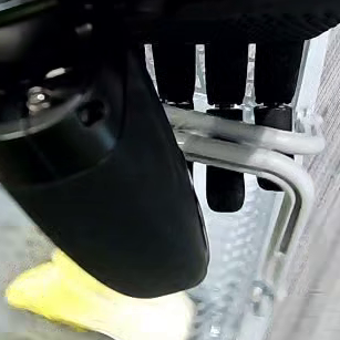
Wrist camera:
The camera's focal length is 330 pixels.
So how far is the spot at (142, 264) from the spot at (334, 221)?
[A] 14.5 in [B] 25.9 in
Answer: B
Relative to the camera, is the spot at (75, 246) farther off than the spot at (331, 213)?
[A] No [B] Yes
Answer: A
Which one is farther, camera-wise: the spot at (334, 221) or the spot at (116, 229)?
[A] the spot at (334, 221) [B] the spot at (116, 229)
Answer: A
